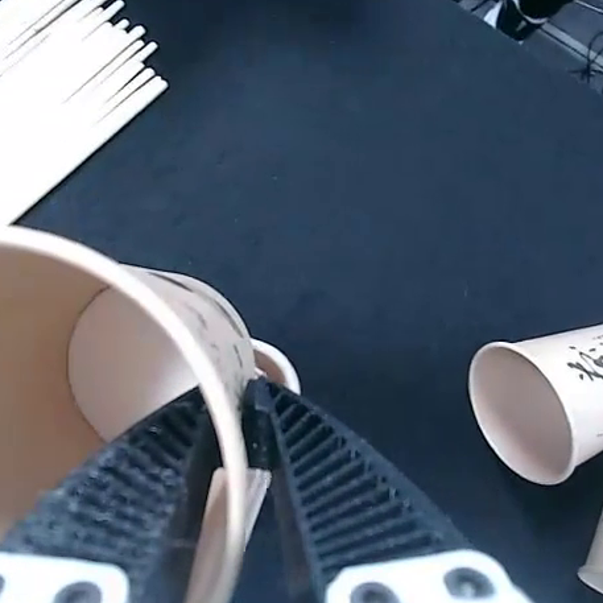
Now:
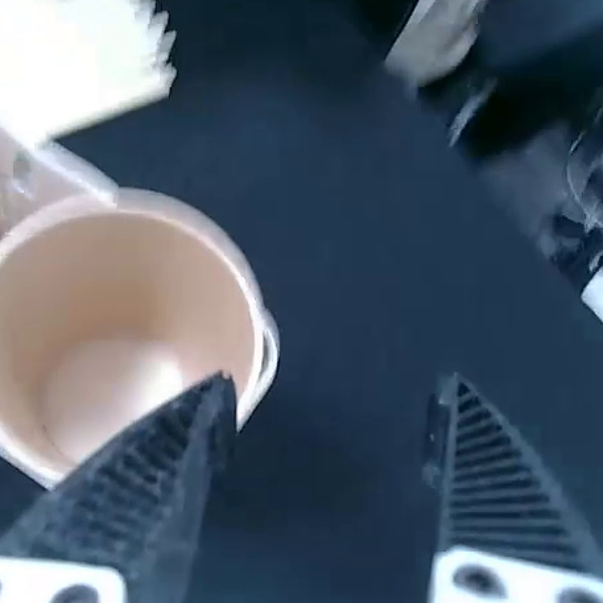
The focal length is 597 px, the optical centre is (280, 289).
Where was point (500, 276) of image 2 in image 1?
[584, 161]
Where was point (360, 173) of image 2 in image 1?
[394, 97]
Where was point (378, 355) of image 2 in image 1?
[457, 291]
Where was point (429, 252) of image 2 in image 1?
[493, 160]
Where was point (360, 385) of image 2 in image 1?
[445, 328]
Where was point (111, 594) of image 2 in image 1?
on the gripper
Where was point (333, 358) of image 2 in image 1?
[408, 308]
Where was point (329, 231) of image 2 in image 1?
[373, 173]
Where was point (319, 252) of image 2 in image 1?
[369, 200]
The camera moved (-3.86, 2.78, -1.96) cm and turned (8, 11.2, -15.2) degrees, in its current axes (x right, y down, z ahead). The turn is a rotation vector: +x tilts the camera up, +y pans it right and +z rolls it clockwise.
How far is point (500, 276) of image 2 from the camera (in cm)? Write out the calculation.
In image 1: (584, 161)
Lens distortion: small
Corrected for the turn = (584, 161) rotated by (-8, -11.2, 15.2) degrees = (457, 314)
Disparity in x = 457 − 500 = -43 px
Pixels from centre = 457 − 280 = 177 px
Depth = (focal length × move right − pixels from centre × move ahead) / disparity = (597 × (-3.86) − 177 × (-1.96)) / (-43) = (-2304.42 − (-346.92)) / (-43) = -1957.5 / (-43) = 45.5 cm
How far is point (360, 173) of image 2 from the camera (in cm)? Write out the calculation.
In image 1: (394, 97)
Lens distortion: small
Corrected for the turn = (394, 97) rotated by (-8, -11.2, 15.2) degrees = (308, 208)
Disparity in x = 308 − 360 = -52 px
Pixels from centre = 308 − 280 = 28 px
Depth = (focal length × move right − pixels from centre × move ahead) / disparity = (597 × (-3.86) − 28 × (-1.96)) / (-52) = (-2304.42 − (-54.88)) / (-52) = -2249.54 / (-52) = 43.3 cm
